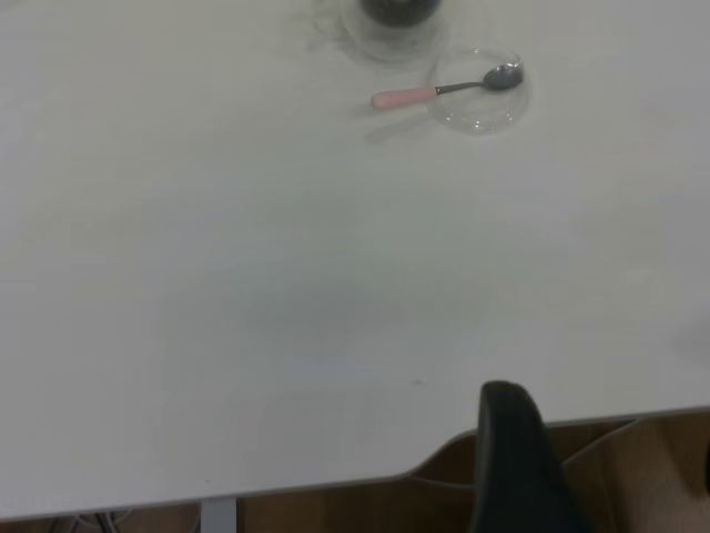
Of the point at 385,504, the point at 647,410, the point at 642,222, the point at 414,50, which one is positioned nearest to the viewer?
the point at 647,410

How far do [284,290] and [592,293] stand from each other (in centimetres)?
22.8

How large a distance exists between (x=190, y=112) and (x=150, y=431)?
0.267 m

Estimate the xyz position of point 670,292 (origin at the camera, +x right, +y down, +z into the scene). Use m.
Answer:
(0.227, 0.013, 0.505)

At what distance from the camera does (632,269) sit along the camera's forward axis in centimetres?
51.3

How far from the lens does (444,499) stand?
109.6 cm

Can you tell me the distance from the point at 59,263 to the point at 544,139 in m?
0.394

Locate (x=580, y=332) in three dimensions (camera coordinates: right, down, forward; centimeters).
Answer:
(15.7, 4.2, 49.2)

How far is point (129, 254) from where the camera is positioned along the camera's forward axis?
0.519 m

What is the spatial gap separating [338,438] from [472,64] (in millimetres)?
341

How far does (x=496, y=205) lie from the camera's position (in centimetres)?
53.6

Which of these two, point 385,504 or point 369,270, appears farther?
point 385,504

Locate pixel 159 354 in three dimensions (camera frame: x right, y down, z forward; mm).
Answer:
(-145, 57, 486)

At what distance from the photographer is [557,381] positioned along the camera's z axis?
0.478m

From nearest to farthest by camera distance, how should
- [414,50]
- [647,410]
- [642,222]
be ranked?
[647,410]
[642,222]
[414,50]

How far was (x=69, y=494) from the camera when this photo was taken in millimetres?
447

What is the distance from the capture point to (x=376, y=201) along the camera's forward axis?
53.8 centimetres

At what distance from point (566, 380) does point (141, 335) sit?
304 millimetres

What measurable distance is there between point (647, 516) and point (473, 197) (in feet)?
2.710

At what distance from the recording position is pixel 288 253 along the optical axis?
0.519 metres

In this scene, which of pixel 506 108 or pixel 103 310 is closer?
pixel 103 310

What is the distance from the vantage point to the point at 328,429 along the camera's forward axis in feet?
1.522

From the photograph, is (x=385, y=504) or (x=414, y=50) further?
(x=385, y=504)
